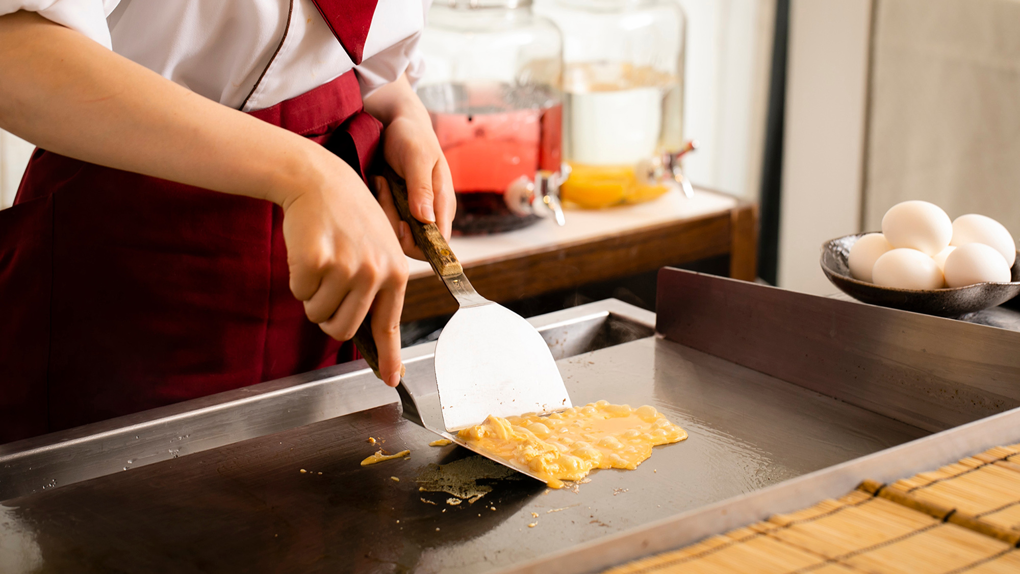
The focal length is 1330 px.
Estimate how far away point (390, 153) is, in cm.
114.6
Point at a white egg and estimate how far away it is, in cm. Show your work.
Position in the image: (975, 266)
Edge pixels: (945, 267), (1009, 266)
Size in pixels = sqrt((1009 - 945)**2 + (267 - 266)**2) = 64 px
True size ~ 5.2 cm
Distance from the camera = focal length * true size / size in pixels = 1330 * 5.2 / 64 = 108.1 cm
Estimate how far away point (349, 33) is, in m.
1.087
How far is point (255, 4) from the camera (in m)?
1.043
